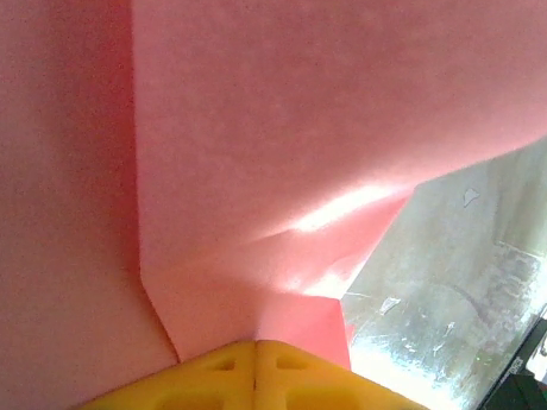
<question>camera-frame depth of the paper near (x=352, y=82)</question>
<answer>7 centimetres.</answer>
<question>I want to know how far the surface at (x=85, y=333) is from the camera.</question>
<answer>6 centimetres.</answer>
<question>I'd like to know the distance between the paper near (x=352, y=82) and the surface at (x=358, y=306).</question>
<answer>7 centimetres.</answer>
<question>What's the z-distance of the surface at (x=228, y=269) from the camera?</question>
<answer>8 centimetres.</answer>
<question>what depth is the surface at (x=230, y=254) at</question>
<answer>8 centimetres.</answer>
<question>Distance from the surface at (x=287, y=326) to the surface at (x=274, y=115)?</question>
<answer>5 centimetres.</answer>
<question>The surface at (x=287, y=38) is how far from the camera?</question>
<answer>6 centimetres.</answer>
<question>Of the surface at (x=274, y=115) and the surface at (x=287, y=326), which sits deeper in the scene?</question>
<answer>The surface at (x=287, y=326).</answer>
